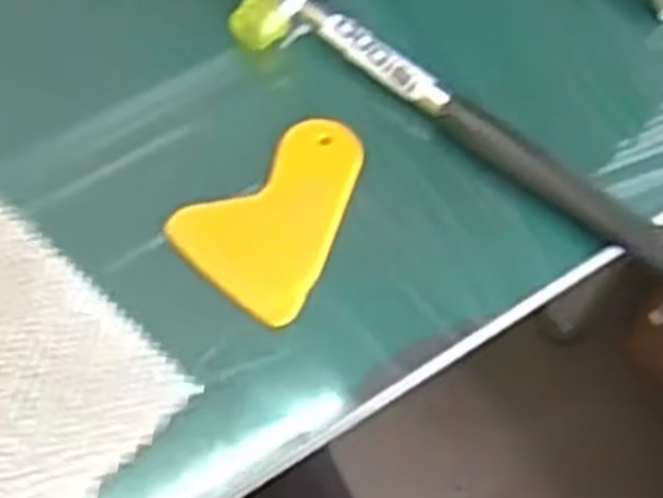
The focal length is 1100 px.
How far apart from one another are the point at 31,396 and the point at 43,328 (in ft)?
0.10

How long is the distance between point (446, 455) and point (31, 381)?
812 millimetres

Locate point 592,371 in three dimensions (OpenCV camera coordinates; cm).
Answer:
(29.2, 13.7, 125.8)

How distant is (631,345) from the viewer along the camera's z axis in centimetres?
122.8

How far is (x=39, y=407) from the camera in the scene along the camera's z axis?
0.45 m

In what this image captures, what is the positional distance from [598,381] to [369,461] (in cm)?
27.5

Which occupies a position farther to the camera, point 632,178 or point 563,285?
point 632,178

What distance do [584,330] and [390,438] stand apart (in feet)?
0.83

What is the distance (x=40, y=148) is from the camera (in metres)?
1.02

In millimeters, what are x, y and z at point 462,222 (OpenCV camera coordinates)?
(101, -21, 858)

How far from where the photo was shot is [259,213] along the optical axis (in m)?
0.50

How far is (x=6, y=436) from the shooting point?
443 millimetres

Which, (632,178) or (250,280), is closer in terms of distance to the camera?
(250,280)

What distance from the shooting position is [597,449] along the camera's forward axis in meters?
1.26

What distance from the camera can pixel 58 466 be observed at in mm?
439

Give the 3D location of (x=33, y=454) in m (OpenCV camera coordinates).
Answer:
(-0.120, 0.083, 0.441)

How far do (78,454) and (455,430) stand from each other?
0.81m

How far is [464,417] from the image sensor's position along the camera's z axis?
121.4 centimetres

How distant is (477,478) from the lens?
3.954 feet

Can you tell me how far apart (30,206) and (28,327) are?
23.90 inches
